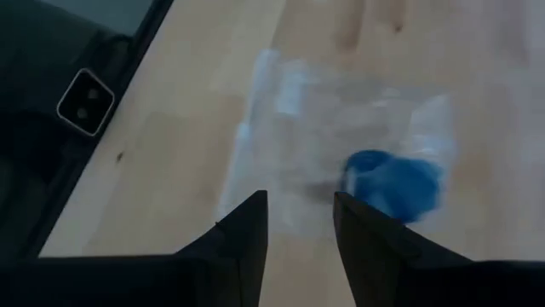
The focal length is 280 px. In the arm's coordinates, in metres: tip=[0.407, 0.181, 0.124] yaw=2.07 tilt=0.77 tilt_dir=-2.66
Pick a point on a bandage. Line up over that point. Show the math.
Bandage: at (393, 184)
Where the gripper would land: (285, 238)
Offset right in the picture ≈ 0.072 m
Offset up in the picture ≈ 0.030 m
Picture right, in the arm's axes = (cos(yaw), sin(yaw)) = (cos(2.07), sin(2.07)) = (-0.479, 0.878)
Picture up, in the arm's axes = (-sin(yaw), cos(yaw)) = (-0.878, -0.479)
Move = offset right × picture right + offset up × picture up = 0.072 × (-0.479, 0.878) + 0.030 × (-0.878, -0.479) = (-0.061, 0.049) m
New position = tip + move = (0.407, 0.181) + (-0.061, 0.049) = (0.346, 0.230) m
Length of the move = √((-0.061)² + 0.049²) = 0.078 m
Lined up before the move (within 0.02 m)? 0.078 ≥ 0.02, so no
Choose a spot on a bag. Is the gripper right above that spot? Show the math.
Bag: at (323, 119)
Where the gripper would land: (285, 238)
Offset right in the picture ≈ 0.036 m
Offset up in the picture ≈ 0.103 m
Picture right, in the arm's axes = (cos(yaw), sin(yaw)) = (cos(2.07), sin(2.07)) = (-0.479, 0.878)
Picture up, in the arm's axes = (-sin(yaw), cos(yaw)) = (-0.878, -0.479)
Move = offset right × picture right + offset up × picture up = 0.036 × (-0.479, 0.878) + 0.103 × (-0.878, -0.479) = (-0.108, -0.018) m
New position = tip + move = (0.407, 0.181) + (-0.108, -0.018) = (0.299, 0.163) m
Length of the move = √((-0.108)² + (-0.018)²) = 0.109 m
Lined up (within 0.02 m)? 0.109 ≥ 0.02, so no
